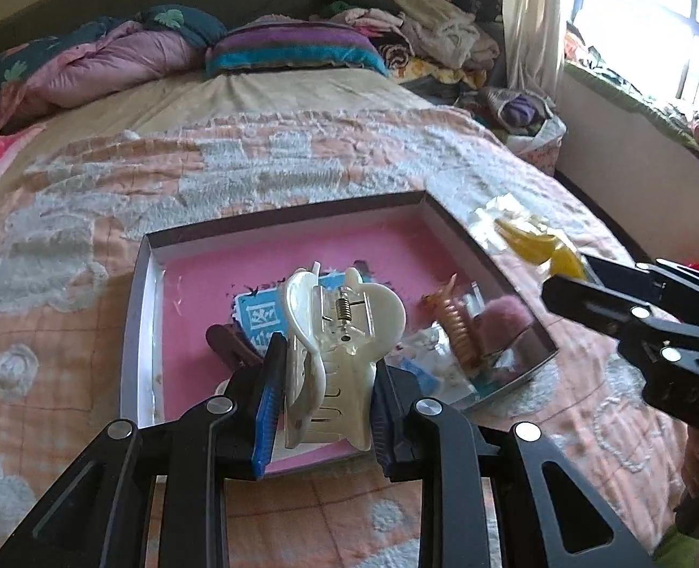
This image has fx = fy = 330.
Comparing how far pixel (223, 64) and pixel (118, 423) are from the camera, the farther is pixel (223, 64).
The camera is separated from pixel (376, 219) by 35 centimetres.
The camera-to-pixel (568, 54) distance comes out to 115 centimetres.
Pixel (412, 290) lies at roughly 29 centimetres from the camera.
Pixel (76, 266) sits 27 centimetres from the camera.
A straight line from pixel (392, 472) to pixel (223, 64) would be 112 centimetres long.
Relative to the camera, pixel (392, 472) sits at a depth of 7 centimetres.
